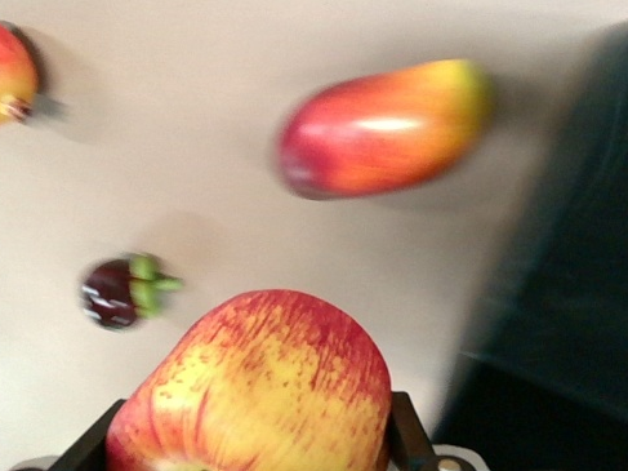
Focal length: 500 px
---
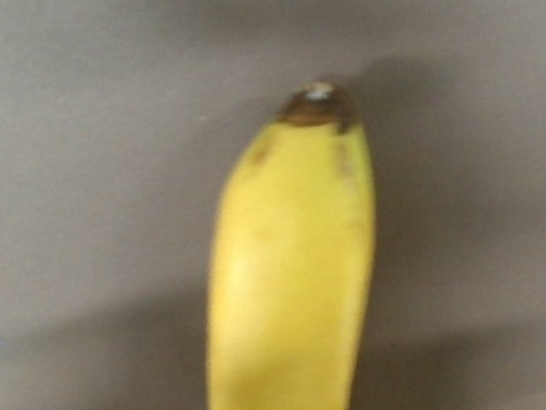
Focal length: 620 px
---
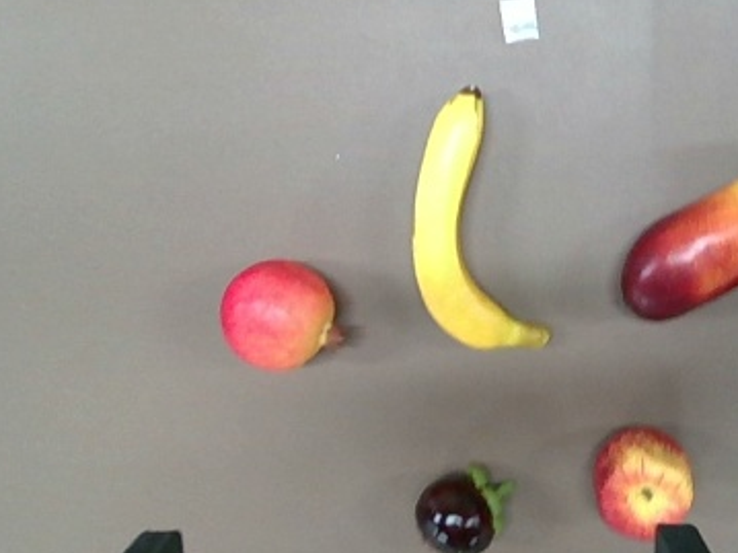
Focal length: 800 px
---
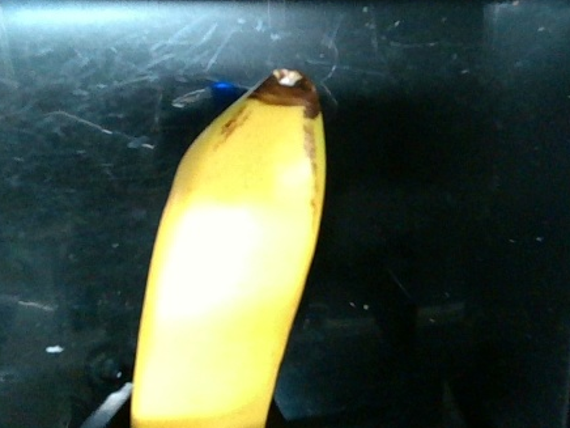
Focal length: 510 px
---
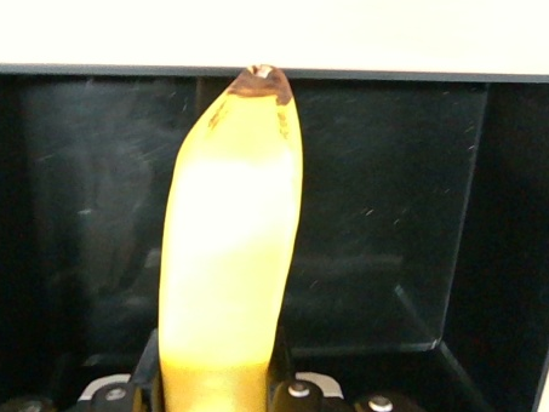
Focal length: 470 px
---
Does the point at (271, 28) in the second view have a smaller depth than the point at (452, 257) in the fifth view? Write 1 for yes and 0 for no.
1
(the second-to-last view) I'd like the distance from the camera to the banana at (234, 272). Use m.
0.107
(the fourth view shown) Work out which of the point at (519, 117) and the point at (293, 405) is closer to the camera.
point at (519, 117)
